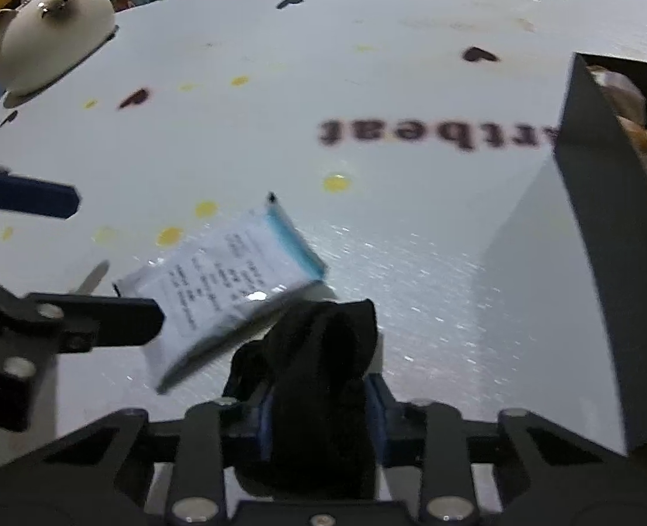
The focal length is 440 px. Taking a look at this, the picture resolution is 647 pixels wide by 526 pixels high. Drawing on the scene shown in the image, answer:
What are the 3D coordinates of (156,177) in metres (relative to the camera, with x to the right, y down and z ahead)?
(-0.113, -0.058, 0.277)

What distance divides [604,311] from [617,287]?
0.018 m

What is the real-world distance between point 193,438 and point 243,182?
0.659 feet

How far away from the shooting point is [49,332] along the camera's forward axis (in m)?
0.107

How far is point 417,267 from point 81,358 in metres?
0.182

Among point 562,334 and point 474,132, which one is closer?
point 562,334

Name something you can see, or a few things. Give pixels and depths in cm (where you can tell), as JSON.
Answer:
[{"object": "black bin", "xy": [604, 222], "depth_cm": 17.1}, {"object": "cream cat-shaped plush", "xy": [48, 32], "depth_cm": 39.2}, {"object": "table", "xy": [374, 47], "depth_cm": 33.1}, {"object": "black soft cloth", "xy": [317, 386]}]

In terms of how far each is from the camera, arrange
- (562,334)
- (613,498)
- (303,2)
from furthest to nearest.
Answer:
(303,2)
(562,334)
(613,498)

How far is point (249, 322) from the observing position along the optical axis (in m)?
0.197

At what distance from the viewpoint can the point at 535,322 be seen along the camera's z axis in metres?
0.178

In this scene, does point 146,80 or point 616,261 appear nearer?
point 616,261

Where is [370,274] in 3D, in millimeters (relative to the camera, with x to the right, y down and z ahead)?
(22, 5, 207)

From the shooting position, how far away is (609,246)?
0.165 m

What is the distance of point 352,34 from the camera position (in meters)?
0.350

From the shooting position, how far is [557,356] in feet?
0.548

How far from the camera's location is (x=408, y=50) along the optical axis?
0.321m

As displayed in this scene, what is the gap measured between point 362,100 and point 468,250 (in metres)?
0.142

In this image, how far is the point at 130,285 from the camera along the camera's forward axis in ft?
0.728
